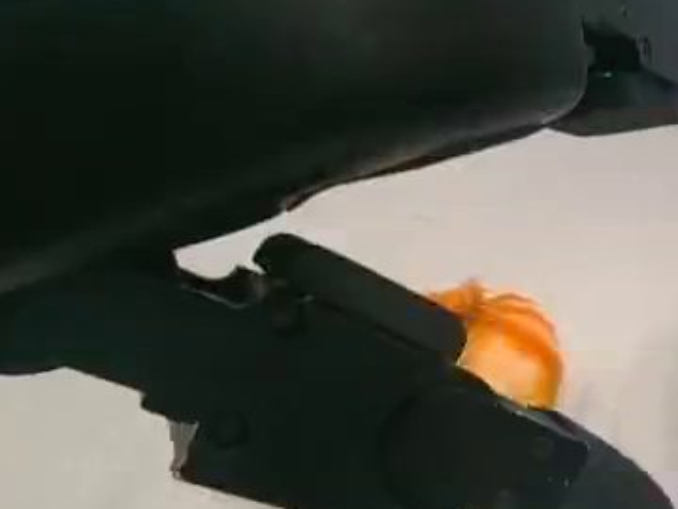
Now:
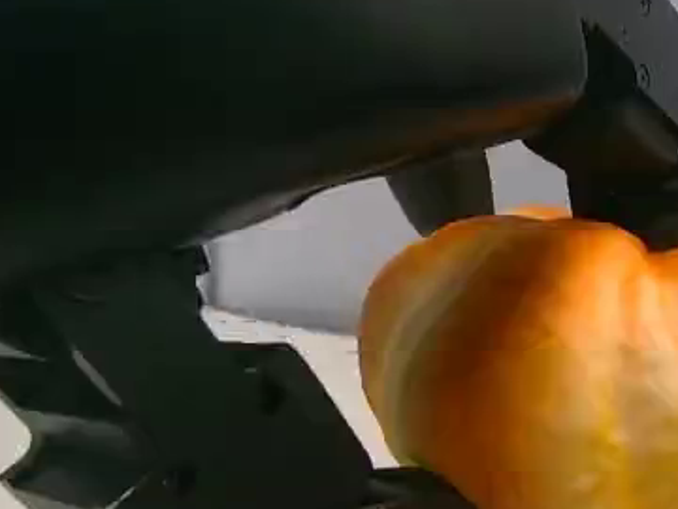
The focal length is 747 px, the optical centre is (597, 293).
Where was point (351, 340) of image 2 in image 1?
hidden
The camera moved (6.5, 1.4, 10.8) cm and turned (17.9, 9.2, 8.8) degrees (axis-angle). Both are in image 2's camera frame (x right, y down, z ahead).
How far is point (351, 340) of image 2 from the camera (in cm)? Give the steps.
In image 1: hidden, so can't triangulate
Depth by eye ≈ 45.4 cm
